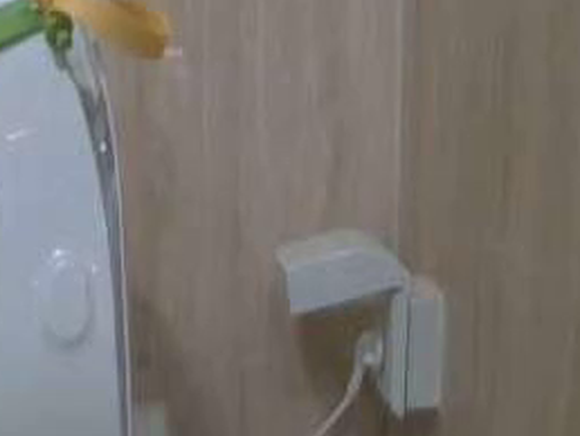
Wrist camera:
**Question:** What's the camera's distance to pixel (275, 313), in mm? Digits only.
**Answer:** 800

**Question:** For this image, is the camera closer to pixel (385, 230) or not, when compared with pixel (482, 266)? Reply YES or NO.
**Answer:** NO

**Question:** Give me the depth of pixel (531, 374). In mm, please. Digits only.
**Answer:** 615

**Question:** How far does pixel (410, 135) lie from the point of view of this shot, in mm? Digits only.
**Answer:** 819

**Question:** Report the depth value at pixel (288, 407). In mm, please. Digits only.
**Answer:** 802

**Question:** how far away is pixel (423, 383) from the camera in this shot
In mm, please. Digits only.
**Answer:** 763

